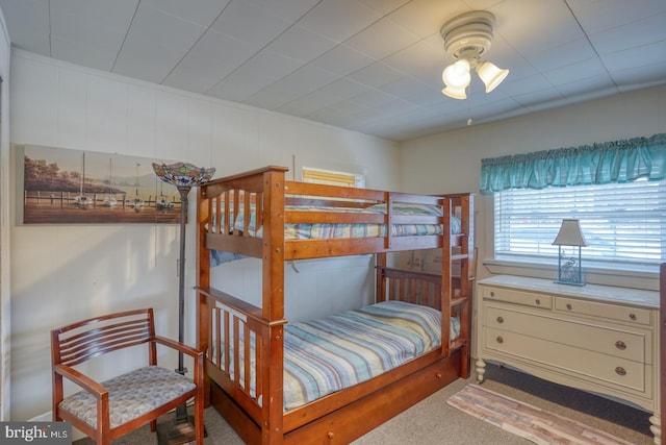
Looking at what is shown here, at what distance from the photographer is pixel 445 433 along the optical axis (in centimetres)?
222

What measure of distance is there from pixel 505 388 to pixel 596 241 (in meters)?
1.44

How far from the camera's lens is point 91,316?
88.2 inches

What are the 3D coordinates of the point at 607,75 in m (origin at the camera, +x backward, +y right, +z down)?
(-2.29, 1.86, -1.00)

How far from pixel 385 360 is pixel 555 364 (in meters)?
1.33

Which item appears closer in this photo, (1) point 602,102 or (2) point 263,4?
(2) point 263,4

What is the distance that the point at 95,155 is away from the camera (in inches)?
87.8

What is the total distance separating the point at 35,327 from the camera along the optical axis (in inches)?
80.7

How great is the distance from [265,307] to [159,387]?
2.66 feet

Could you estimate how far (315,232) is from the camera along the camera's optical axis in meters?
1.88

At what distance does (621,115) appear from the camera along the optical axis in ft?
8.59

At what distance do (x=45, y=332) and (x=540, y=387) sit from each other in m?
3.70

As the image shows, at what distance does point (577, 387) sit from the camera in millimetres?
2404

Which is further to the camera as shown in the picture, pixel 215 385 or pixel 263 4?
pixel 215 385

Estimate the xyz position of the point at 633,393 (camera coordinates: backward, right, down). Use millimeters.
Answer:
(-2174, 1939, 1102)

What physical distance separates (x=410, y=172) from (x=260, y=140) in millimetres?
1958

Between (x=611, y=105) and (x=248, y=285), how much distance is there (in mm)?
3304

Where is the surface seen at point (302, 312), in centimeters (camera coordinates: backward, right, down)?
(-328, -30, 87)

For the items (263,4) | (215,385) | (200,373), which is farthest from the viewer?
(215,385)

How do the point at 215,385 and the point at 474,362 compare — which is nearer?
the point at 215,385

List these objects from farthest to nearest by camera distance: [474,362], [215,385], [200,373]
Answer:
[474,362] → [215,385] → [200,373]

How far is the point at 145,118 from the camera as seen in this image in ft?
7.97

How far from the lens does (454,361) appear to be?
296cm
